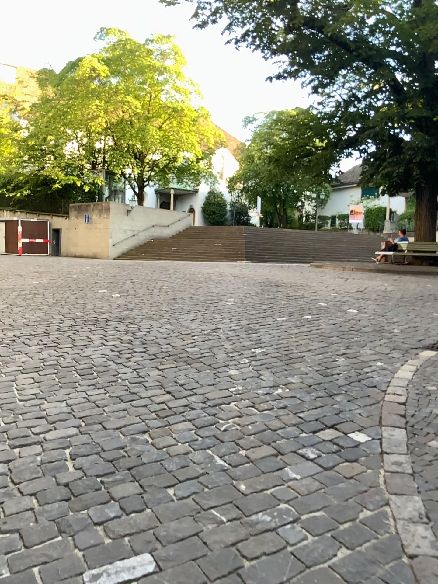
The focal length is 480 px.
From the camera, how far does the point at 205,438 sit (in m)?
3.01

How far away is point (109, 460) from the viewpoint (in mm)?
2670

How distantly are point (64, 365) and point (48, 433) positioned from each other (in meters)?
1.40

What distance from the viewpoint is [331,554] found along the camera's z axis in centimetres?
200

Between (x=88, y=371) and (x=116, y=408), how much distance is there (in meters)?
0.86

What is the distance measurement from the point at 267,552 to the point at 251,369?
240cm

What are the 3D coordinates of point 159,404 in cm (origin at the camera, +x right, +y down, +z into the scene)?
(-42, 86, 351)

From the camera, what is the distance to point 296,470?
8.70 feet

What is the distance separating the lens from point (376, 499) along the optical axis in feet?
7.83

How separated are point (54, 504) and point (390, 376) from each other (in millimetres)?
2990

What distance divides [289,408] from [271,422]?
0.29m

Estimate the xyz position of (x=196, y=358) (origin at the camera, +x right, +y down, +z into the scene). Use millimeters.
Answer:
(-210, 696, 4645)

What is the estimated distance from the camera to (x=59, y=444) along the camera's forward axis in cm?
283

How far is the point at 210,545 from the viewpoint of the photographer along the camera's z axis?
2006 millimetres

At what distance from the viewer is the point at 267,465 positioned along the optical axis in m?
2.69

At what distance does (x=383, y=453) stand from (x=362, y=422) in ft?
1.46

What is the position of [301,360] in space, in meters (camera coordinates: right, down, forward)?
(0.80, 0.72, 4.66)

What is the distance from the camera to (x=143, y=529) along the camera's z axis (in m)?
2.10
